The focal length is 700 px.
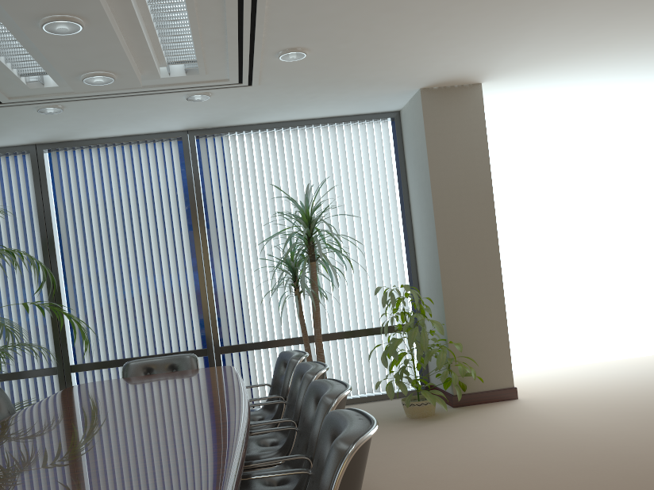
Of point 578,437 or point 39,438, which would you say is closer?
point 39,438

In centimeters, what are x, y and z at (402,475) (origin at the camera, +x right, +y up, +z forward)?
(50, -154, 459)

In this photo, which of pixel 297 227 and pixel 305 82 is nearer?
pixel 305 82

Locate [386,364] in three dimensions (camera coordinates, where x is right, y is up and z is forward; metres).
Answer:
(0.54, -1.08, 6.30)

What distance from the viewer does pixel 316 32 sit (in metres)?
4.88

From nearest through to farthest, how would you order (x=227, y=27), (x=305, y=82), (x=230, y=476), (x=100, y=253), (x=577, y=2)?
(x=230, y=476)
(x=227, y=27)
(x=577, y=2)
(x=305, y=82)
(x=100, y=253)

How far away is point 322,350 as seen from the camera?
257 inches

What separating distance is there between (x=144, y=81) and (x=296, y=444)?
128 inches

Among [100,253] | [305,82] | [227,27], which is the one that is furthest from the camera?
[100,253]

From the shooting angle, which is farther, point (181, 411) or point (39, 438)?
point (181, 411)

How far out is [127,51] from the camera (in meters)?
4.40

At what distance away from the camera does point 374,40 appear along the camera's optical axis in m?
5.21

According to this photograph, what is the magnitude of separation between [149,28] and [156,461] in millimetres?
2881

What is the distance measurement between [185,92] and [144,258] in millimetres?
2135

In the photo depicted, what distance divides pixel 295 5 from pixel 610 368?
557cm

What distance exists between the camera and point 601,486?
3957 millimetres

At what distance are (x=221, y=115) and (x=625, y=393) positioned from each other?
460 centimetres

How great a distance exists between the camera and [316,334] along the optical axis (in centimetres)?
654

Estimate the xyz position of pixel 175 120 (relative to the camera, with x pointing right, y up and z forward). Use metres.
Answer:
(-1.47, 1.19, 6.84)

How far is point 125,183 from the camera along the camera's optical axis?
286 inches

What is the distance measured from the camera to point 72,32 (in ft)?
12.5

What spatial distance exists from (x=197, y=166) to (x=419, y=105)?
2.33 metres

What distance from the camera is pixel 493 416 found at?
19.8 feet
